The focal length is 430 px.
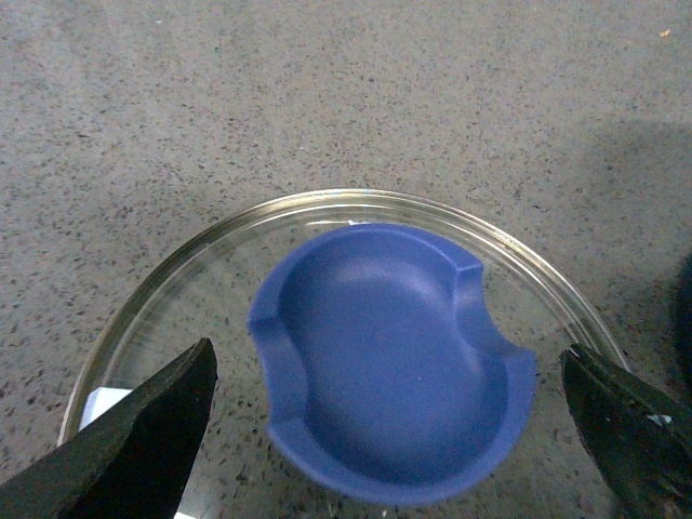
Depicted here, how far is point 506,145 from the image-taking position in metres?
0.21

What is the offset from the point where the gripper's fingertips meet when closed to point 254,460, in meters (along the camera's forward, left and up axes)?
(0.017, 0.034, -0.032)

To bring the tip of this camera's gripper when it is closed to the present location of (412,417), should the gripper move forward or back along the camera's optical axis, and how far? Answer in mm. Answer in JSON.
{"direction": "back", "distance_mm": 21}

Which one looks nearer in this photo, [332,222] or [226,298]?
[226,298]

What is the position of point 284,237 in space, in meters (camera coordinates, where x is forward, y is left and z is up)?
(0.165, 0.023, 0.011)

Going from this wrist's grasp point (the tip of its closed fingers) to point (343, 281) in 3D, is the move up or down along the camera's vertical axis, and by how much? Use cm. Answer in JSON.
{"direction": "up", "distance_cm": 1.8}

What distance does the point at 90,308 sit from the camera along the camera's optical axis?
5.71 inches

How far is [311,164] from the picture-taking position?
194 mm

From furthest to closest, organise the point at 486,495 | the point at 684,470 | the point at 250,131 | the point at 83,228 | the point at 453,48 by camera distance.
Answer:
the point at 453,48, the point at 250,131, the point at 83,228, the point at 486,495, the point at 684,470

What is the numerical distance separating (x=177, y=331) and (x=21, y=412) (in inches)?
1.88

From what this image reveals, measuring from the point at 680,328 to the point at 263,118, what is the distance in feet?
0.64

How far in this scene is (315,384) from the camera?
85 millimetres

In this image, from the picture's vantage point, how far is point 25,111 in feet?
0.69

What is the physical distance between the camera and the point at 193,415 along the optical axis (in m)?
0.09

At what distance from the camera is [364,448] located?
7.7cm

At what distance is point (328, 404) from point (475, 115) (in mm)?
188

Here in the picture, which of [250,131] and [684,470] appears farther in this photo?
[250,131]

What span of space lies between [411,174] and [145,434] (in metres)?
0.15

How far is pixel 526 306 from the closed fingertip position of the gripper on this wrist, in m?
0.07

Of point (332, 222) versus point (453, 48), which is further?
point (453, 48)

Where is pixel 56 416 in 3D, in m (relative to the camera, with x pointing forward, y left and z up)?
(0.123, 0.083, -0.044)

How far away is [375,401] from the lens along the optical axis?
84mm

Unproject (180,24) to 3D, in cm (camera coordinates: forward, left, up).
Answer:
(26.9, 10.4, 15.2)

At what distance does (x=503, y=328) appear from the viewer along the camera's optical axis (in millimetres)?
146

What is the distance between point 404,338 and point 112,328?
100 mm

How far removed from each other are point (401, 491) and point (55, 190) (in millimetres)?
183

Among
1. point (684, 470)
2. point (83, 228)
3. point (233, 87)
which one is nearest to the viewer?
point (684, 470)
